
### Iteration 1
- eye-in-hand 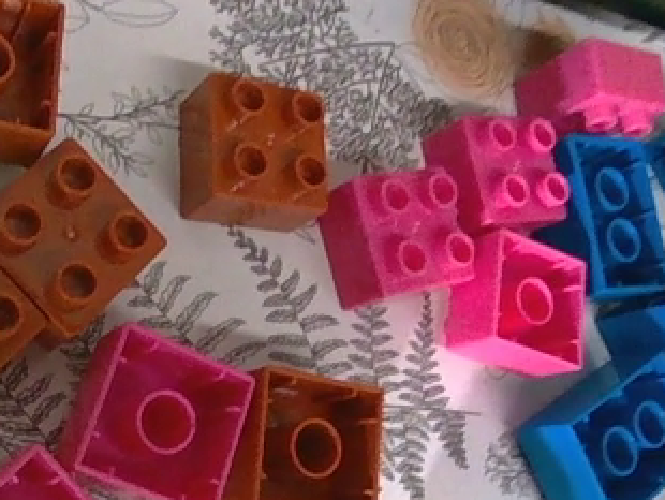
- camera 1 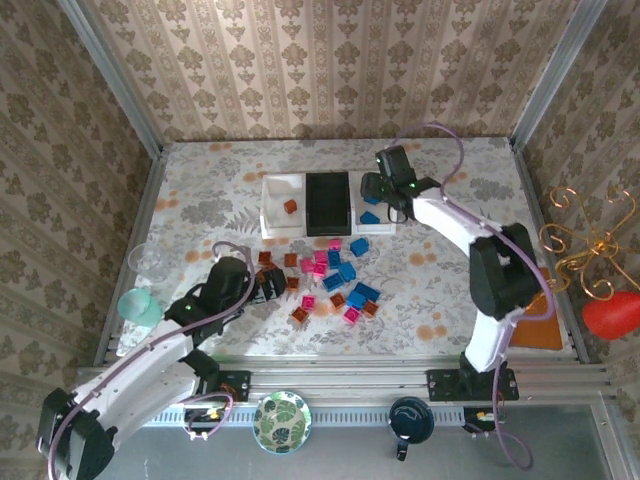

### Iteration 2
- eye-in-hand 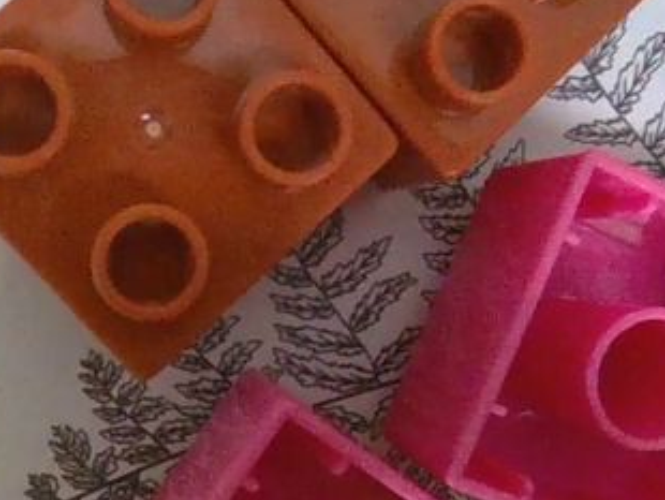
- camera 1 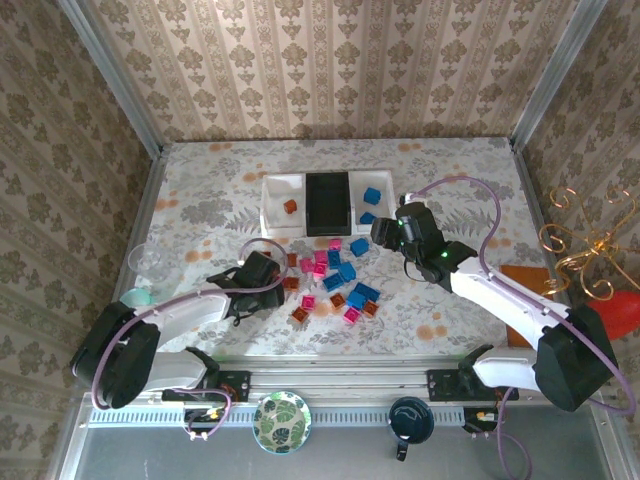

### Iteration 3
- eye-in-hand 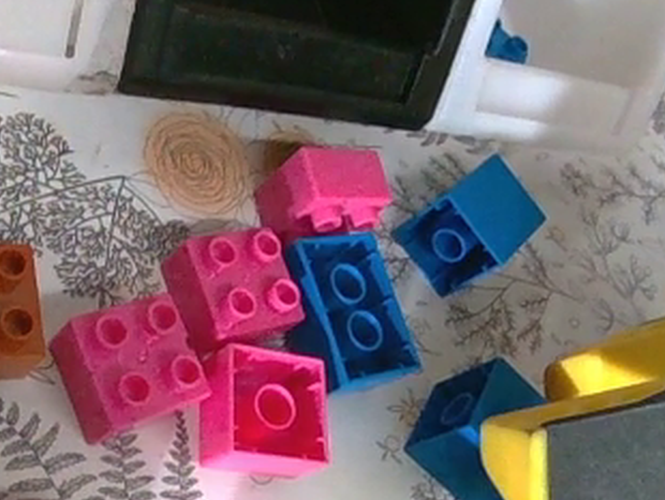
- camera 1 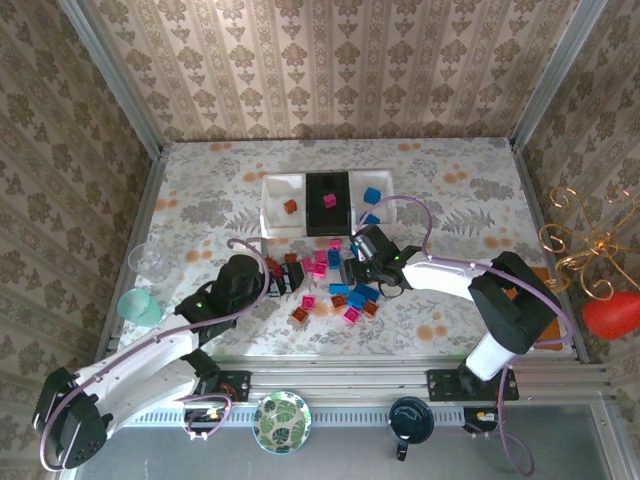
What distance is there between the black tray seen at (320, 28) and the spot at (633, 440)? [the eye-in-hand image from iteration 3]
Straight line: 6.1 inches.
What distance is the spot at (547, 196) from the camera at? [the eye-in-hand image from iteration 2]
About 3.1 inches from the camera.
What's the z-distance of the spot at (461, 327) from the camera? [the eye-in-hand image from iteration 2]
It's 3.3 inches away.
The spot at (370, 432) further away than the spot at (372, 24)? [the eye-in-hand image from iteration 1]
no
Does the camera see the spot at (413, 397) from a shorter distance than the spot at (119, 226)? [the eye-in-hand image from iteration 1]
no
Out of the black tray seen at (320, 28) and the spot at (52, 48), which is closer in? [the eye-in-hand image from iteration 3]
The spot at (52, 48) is the nearer one.
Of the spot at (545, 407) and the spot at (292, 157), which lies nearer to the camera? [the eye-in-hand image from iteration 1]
Going with the spot at (292, 157).
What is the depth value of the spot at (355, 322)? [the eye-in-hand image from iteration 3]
10.6 inches.
